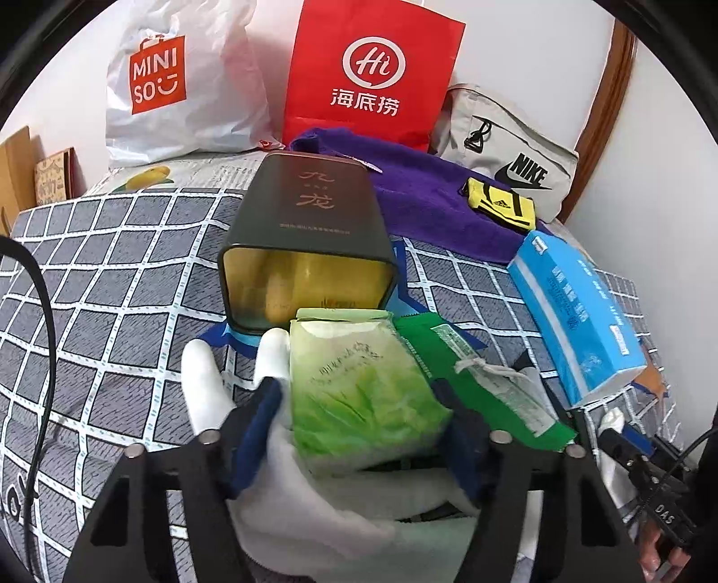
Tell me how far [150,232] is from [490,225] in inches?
11.55

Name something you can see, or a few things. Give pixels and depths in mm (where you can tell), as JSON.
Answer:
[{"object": "dark green pouch", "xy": [485, 381], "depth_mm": 118}, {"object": "white Miniso bag", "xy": [180, 85]}, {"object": "light green tea pouch", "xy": [359, 386], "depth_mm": 99}, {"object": "purple towel", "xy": [426, 197]}, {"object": "white glove", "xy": [273, 357], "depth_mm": 118}, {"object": "red paper bag", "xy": [373, 72]}]

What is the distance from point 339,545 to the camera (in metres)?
0.067

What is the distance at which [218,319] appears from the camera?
0.144m

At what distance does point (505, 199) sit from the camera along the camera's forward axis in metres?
0.331

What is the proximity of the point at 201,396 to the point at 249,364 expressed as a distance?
0.039 meters

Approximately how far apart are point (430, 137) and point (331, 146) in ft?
0.588

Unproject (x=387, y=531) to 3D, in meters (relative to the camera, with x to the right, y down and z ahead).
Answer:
(0.012, 0.077, 0.073)

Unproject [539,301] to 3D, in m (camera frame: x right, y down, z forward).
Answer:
(0.166, -0.009, 0.207)

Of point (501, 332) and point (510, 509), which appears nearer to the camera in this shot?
point (510, 509)

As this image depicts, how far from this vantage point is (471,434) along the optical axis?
74mm

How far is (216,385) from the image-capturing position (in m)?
0.101

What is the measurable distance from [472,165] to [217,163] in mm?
379

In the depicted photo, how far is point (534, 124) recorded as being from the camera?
35.9cm

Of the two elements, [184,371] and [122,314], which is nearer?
[184,371]

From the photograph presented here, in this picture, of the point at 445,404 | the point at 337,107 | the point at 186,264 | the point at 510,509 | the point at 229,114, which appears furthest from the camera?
the point at 337,107

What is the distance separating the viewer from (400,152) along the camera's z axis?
353 millimetres

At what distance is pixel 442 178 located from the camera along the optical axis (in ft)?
1.209
